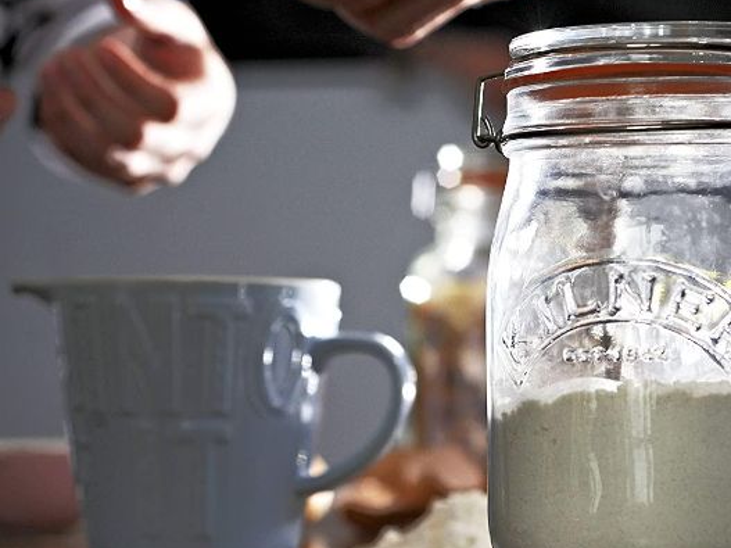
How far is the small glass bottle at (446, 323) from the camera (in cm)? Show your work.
Endpoints: (460, 145), (437, 446)
True size ≈ 14.9 cm
Size in pixels = sqrt((460 - 437)^2 + (446 - 145)^2) = 302 px
Focal length ≈ 2510 px
Depth = focal length * true size / size in pixels = 2510 * 14.9 / 302 = 123.8 cm
